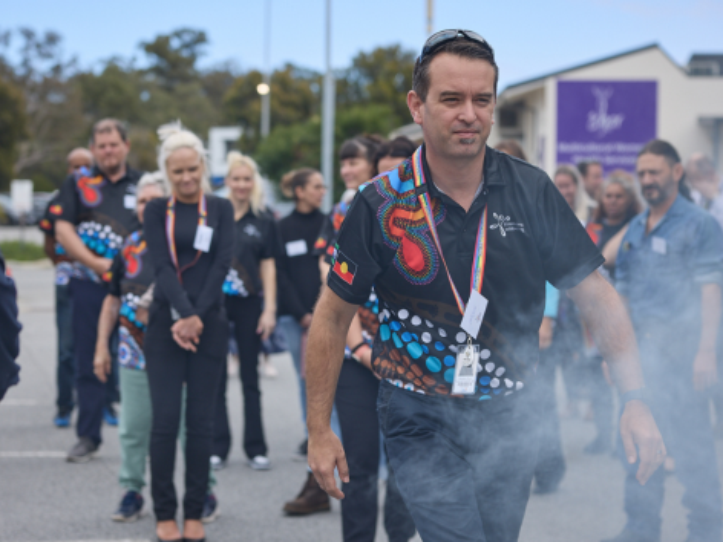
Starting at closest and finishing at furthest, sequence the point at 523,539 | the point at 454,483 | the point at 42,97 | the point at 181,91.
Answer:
the point at 454,483, the point at 523,539, the point at 42,97, the point at 181,91

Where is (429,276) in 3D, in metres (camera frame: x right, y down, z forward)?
(0.20, 0.02, 2.42)

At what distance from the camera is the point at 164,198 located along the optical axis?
450cm

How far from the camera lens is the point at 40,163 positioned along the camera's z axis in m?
55.8

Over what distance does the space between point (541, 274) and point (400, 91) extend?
4481cm

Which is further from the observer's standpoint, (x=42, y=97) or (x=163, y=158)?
(x=42, y=97)

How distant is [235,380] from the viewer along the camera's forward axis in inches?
376

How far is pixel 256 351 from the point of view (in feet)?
20.1

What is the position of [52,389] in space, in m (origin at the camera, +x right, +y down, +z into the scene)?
(-3.15, 1.21, 8.53)

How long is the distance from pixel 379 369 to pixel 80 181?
404 cm

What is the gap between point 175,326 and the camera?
4.19 meters

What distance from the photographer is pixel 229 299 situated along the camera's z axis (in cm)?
606

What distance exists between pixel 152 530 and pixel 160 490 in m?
0.44

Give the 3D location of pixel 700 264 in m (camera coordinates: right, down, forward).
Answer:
(1.79, -0.04, 4.49)

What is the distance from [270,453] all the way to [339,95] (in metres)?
44.5

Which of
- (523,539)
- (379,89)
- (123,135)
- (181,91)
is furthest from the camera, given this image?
(181,91)

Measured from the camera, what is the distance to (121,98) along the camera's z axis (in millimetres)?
64951

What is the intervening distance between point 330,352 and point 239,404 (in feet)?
18.9

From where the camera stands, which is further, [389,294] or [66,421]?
[66,421]

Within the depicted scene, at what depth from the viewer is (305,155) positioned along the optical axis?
33363 mm

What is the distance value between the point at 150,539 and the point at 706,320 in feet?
10.4

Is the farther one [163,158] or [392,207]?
[163,158]

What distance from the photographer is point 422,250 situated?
7.97ft
